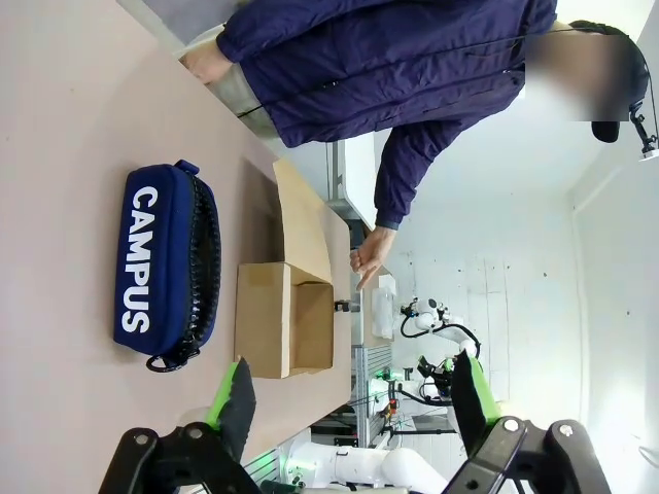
The surface at (x=148, y=201) lies at roughly 354 mm from the camera.
The surface at (x=73, y=471) is at a depth of 257 mm.
The estimated depth of the box at (x=285, y=318) from the camera is 565 mm.
The box at (x=285, y=318) and the surface at (x=73, y=471) are 376 mm apart.
The segment joining the surface at (x=73, y=31) and the surface at (x=198, y=334) has a length of 362 mm.
Straight-line distance, the surface at (x=30, y=286) to the surface at (x=580, y=377): 3919 mm.
The surface at (x=73, y=31) sits 283 mm from the camera.
